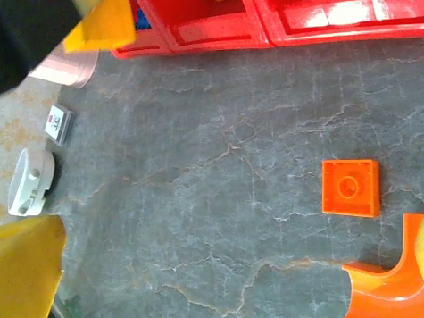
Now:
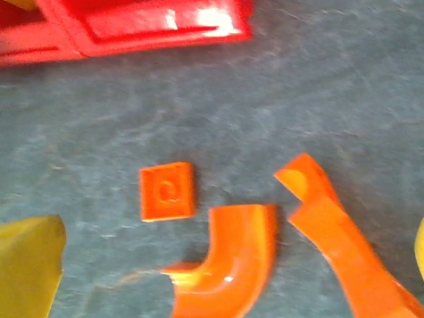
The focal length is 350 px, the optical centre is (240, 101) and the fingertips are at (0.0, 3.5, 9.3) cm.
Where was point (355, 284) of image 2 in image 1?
out of view
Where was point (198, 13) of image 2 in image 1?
[412, 4]
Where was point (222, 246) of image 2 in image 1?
[412, 256]
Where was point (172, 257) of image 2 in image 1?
[347, 254]
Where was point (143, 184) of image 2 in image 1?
[324, 175]
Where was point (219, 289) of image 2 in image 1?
[403, 301]
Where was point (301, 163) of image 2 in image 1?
out of view
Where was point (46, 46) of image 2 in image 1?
[239, 35]
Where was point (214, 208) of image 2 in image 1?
[406, 214]
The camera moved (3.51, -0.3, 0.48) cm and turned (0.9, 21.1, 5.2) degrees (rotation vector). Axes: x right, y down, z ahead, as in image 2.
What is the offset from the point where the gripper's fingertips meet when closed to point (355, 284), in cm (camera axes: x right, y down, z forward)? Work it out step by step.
Same point in image 1: out of view, so can't triangulate
Estimated depth ≈ 13.6 cm
Right of the camera = (x - centre x) · depth / focal length = (355 - 240) · 13.6 / 350 = 4.5 cm
Down from the camera = (y - centre y) · depth / focal length = (284 - 101) · 13.6 / 350 = 7.1 cm
Offset = (right, down, depth) - fingertips = (4.5, 7.1, 13.6) - (0.0, 3.5, 9.3) = (4.5, 3.6, 4.3) cm
Between the fingers? no
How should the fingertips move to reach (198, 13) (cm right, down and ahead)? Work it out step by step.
Same point in image 1: (412, 4)
Lens distortion: small
Corrected for the turn = (412, 4) rotated by (-0.9, -21.1, -5.2) degrees = (263, 11)
Disparity in x = 263 - 198 = 65 px
Pixels from centre = 263 - 240 = 23 px
Depth = (focal length · move right - pixels from centre · move ahead) / disparity = (350 · 3.51 - 23 · 0.48) / 65 = (1228.5 - 11.04) / 65 = 1217.46 / 65 = 18.7 cm
Right of the camera = (x - centre x) · depth / focal length = (198 - 240) · 18.7 / 350 = -2.2 cm
Down from the camera = (y - centre y) · depth / focal length = (13 - 101) · 18.7 / 350 = -4.7 cm
Offset = (right, down, depth) - fingertips = (-2.2, -4.7, 18.7) - (0.0, 3.5, 9.3) = (-2.2, -8.2, 9.4) cm
Between the fingers? no
